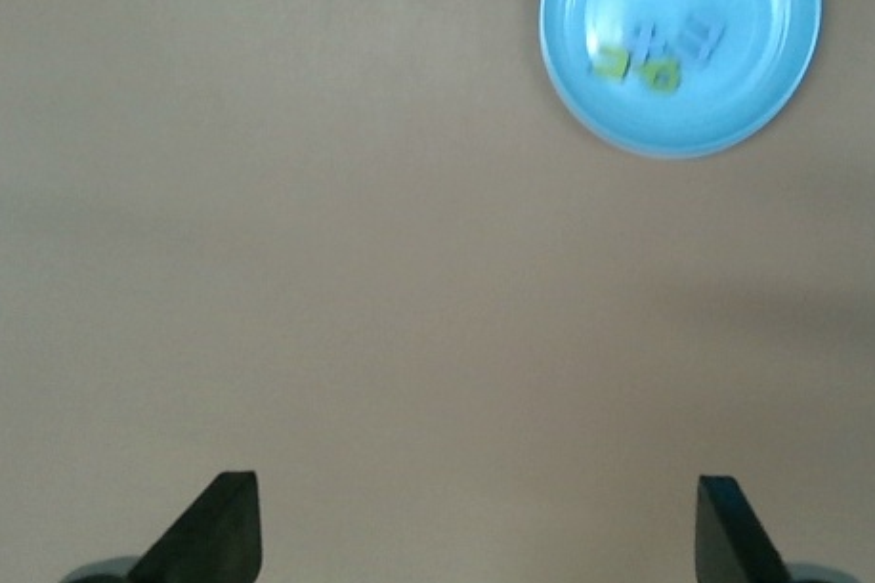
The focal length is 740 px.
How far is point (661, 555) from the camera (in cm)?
64.1
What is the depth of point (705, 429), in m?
0.61
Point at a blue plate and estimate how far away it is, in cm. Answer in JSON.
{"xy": [681, 4], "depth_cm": 55.0}
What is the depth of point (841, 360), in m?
0.59
